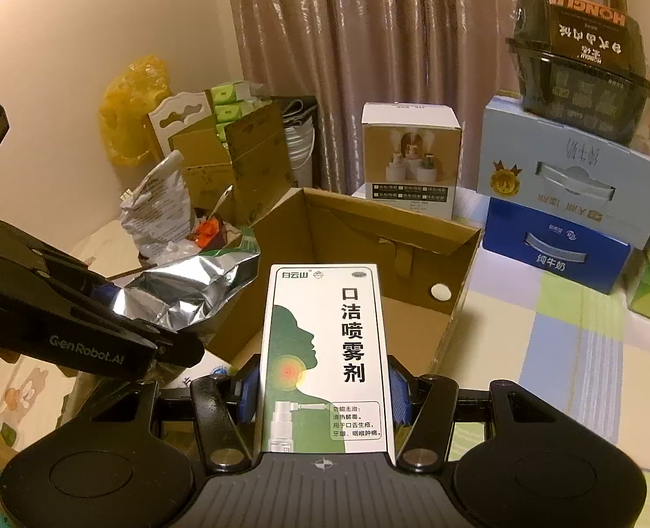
Work out how far the pouch located at [188, 287] is from the camera's viewpoint.

17.7cm

What's nearer the camera in this picture, the checked tablecloth located at [567, 331] or the spot at [140, 369]?

the spot at [140, 369]

Calculate the distance from the spot at [96, 114] to the cardboard box located at [412, 243].

148.7cm

When you look at this picture and think about how far things are from the camera, which would you say is nearer, the spot at [542, 177] or the spot at [311, 282]?

the spot at [311, 282]

